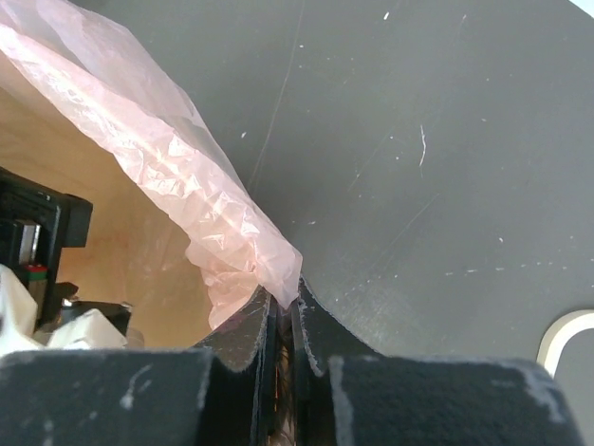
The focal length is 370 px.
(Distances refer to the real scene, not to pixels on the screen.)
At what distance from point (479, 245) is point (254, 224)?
1.035 ft

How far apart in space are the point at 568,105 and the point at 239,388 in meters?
0.44

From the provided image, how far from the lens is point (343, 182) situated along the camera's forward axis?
0.37 meters

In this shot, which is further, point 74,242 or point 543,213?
point 543,213

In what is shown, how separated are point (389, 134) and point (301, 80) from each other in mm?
104

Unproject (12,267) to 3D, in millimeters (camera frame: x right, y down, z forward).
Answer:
(-119, 18, 153)

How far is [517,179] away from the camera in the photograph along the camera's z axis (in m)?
0.36

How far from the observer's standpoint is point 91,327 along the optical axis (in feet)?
0.44

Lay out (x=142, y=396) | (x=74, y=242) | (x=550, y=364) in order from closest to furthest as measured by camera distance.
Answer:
(x=142, y=396) < (x=74, y=242) < (x=550, y=364)

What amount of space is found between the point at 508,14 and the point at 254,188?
0.30 m

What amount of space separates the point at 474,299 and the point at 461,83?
214 millimetres

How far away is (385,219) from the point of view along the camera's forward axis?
371mm

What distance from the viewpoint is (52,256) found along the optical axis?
6.33 inches

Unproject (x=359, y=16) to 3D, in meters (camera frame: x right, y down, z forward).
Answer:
(0.062, -0.208, 0.374)

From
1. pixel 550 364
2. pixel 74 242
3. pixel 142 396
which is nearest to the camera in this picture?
pixel 142 396

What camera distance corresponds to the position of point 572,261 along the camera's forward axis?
36.2 cm

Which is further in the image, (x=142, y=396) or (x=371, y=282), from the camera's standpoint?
(x=371, y=282)

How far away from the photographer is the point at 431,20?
1.216ft

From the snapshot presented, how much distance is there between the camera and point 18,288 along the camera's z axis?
15.2 cm

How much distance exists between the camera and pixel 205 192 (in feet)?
0.39

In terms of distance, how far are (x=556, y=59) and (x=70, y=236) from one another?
442 mm

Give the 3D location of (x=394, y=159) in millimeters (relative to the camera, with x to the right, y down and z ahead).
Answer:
(97, -63, 371)
